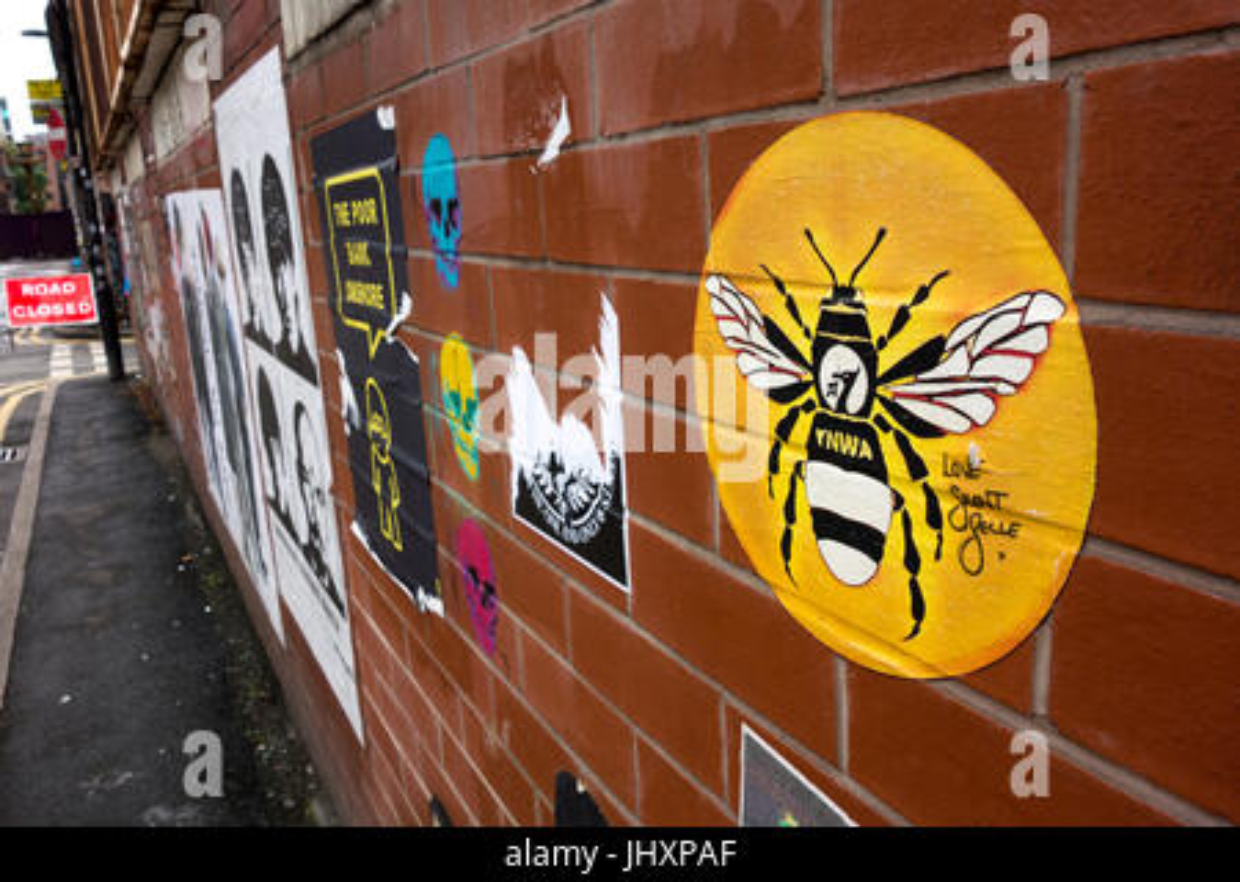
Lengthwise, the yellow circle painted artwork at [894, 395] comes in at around thirty-four centimetres.
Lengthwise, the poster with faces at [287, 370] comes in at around one hundred twenty-four centimetres.
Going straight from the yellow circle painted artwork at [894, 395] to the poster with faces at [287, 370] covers one hundred seventy-one centimetres.
